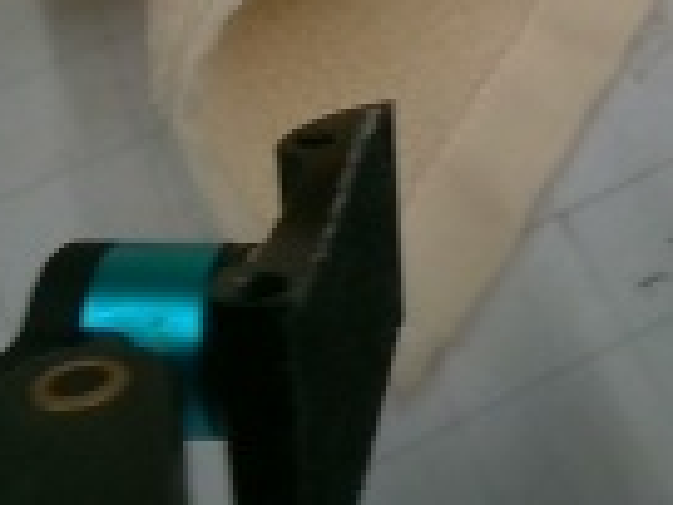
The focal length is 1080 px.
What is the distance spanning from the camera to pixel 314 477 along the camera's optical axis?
7.3cm

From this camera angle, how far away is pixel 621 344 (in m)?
0.13

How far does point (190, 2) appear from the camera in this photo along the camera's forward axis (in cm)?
14.4

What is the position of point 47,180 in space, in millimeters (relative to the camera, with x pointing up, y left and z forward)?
(10, 40, 159)

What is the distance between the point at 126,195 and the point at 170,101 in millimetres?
15

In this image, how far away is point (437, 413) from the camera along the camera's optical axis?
0.13 m

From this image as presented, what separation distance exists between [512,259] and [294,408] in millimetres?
74

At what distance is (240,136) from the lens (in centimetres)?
15.3

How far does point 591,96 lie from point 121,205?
0.218 ft

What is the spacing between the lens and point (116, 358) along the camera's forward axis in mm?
73

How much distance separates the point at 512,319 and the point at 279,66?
0.05 meters

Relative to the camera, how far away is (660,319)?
132 millimetres

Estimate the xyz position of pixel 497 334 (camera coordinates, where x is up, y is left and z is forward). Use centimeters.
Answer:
(-1.0, -2.1, 13.6)

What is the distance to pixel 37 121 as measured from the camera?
0.16 metres

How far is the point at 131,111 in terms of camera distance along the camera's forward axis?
0.16m

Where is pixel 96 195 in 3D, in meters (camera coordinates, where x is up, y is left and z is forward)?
(0.008, 0.032, 0.156)
